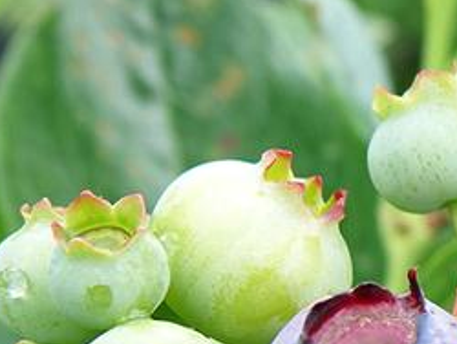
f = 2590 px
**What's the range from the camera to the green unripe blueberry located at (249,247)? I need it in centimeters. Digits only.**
15.9

